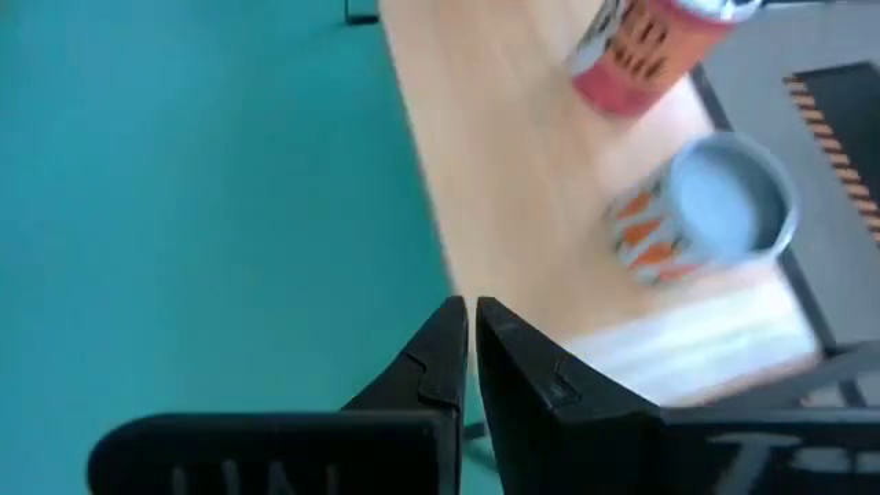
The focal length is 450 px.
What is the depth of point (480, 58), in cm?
27.8
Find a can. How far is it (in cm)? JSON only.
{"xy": [704, 219], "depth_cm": 20.5}
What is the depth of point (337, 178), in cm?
39.4
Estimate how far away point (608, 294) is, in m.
0.24
